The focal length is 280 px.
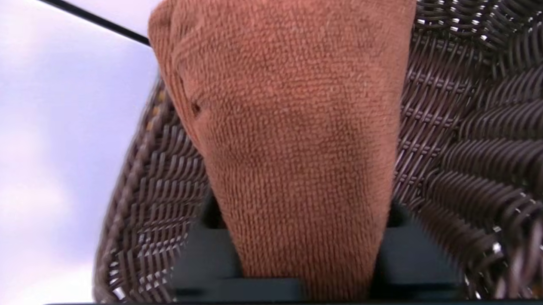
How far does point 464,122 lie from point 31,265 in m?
0.29

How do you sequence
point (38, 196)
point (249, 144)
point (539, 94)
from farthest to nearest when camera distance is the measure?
point (38, 196)
point (539, 94)
point (249, 144)

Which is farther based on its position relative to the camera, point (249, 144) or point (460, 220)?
point (460, 220)

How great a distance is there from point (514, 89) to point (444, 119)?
0.04 m

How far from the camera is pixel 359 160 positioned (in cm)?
4.9

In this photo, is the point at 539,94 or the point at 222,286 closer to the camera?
the point at 222,286

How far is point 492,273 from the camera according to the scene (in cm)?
10.9

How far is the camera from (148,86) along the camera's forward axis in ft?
0.57

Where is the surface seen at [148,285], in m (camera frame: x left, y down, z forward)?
(0.091, 0.099, 0.204)

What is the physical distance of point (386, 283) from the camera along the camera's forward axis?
0.05 m

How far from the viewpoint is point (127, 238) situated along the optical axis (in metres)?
0.19

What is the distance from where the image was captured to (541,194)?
0.10 m

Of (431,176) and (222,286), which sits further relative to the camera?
(431,176)

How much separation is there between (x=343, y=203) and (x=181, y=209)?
18.9cm

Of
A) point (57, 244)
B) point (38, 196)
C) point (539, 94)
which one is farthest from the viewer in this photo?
point (57, 244)

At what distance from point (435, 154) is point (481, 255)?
0.267ft

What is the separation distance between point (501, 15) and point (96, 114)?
237 mm

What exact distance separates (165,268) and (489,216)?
214 millimetres

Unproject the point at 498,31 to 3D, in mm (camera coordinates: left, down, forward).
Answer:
(-130, -70, 158)

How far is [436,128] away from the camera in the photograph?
0.603 feet

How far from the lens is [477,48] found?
17.1 centimetres

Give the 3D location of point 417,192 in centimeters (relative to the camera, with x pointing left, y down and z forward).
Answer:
(-9.9, 2.8, 18.8)

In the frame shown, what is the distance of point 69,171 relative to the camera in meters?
0.17
